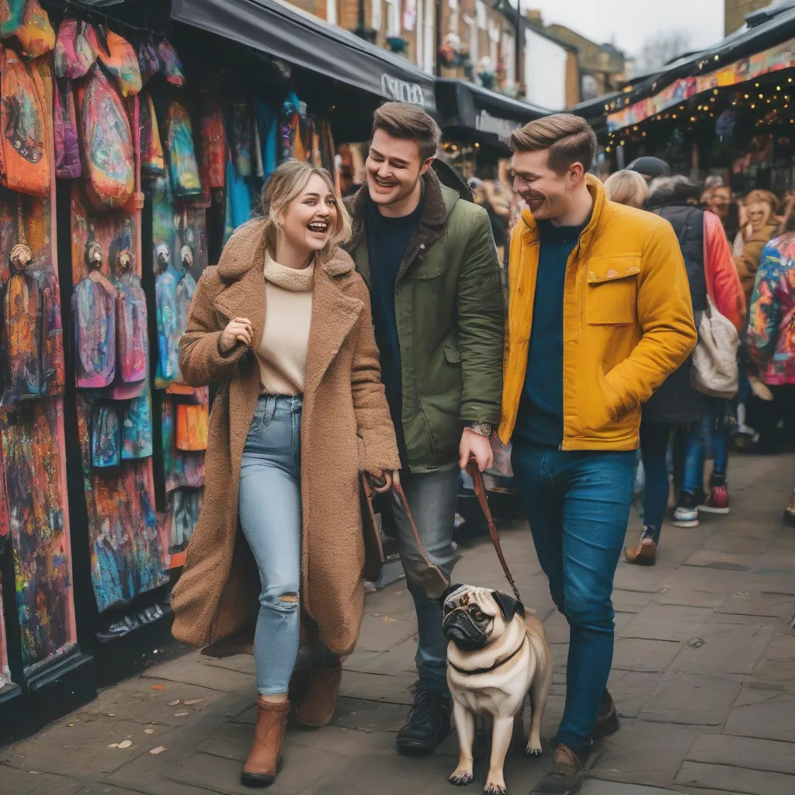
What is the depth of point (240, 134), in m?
5.379
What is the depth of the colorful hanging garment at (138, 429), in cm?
459.4
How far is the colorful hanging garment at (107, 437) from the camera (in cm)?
443.0
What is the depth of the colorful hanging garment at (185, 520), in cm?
509.8
